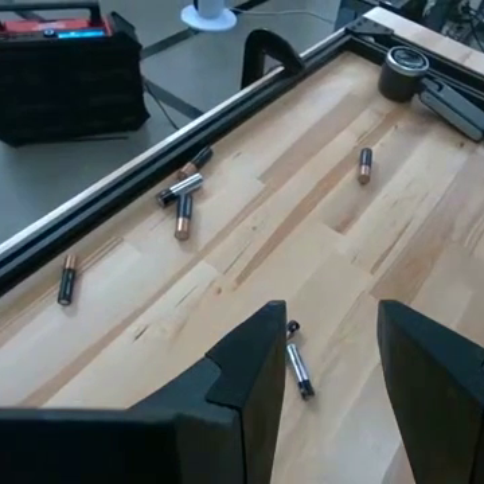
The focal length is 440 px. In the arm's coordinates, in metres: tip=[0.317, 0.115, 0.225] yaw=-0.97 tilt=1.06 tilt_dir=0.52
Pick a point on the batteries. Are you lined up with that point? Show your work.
Batteries: pixel (184, 198)
Where the gripper would land if lowered vertically: below the picture
Offset right in the picture: about -0.094 m
Offset up in the picture: about 0.257 m
Picture right, in the arm's axes = (cos(yaw), sin(yaw)) = (cos(-0.97), sin(-0.97)) = (0.565, -0.825)
Picture up, in the arm's axes = (-sin(yaw), cos(yaw)) = (0.825, 0.565)
Move = offset right * picture right + offset up * picture up = -0.094 * (0.565, -0.825) + 0.257 * (0.825, 0.565) = (0.159, 0.223) m
New position = tip + move = (0.317, 0.115) + (0.159, 0.223) = (0.476, 0.338) m
Length of the move = sqrt(0.159^2 + 0.223^2) = 0.274 m
Lined up (within 0.02 m)? 0.274 >= 0.02, so no
